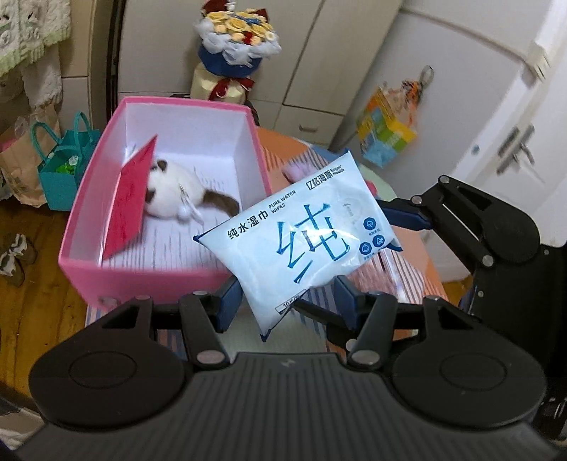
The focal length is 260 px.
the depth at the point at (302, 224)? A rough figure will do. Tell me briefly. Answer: Estimated at 17cm.
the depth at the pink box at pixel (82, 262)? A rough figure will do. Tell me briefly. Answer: Estimated at 16cm.
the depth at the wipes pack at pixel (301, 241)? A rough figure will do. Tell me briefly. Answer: Estimated at 16cm.
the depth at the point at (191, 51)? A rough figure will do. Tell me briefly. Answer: Estimated at 78cm.
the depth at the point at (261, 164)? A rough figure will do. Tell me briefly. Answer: Estimated at 32cm.
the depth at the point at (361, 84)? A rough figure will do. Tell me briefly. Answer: Estimated at 114cm.
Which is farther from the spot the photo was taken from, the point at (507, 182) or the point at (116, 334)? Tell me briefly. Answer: It's the point at (507, 182).
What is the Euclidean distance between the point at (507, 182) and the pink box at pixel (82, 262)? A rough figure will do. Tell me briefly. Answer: About 119cm apart.
